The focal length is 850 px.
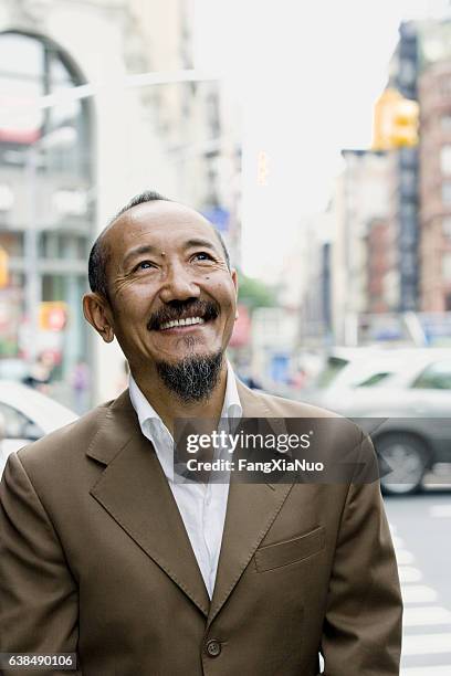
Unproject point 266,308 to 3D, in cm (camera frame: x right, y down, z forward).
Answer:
(277, -196, 5703)

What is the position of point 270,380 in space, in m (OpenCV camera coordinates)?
(1.28, 1.21, 24.33)

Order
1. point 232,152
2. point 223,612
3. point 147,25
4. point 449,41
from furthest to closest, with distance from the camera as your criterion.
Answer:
point 449,41, point 147,25, point 232,152, point 223,612

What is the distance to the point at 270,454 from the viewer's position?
5.31 ft

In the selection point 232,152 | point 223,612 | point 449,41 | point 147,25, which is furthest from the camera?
point 449,41

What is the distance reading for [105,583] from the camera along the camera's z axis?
149cm

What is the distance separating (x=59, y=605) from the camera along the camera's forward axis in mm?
1518

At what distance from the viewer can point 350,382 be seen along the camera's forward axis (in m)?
8.74

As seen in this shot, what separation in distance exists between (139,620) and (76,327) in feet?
66.7

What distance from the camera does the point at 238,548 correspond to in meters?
1.51

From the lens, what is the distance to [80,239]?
71.0 feet

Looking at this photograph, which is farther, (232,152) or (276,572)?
(232,152)

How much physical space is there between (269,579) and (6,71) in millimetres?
20608

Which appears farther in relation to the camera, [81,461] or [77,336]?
[77,336]

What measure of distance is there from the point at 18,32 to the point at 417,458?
14.2 metres

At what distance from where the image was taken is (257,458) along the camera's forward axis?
1605mm

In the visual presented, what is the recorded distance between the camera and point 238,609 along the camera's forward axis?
4.89ft

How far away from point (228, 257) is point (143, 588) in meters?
0.64

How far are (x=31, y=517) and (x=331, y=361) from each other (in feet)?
27.0

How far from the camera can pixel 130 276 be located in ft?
5.09

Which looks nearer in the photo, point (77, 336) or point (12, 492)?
point (12, 492)

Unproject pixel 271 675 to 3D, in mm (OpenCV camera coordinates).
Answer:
(82, 604, 1528)

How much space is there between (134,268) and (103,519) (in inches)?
17.8
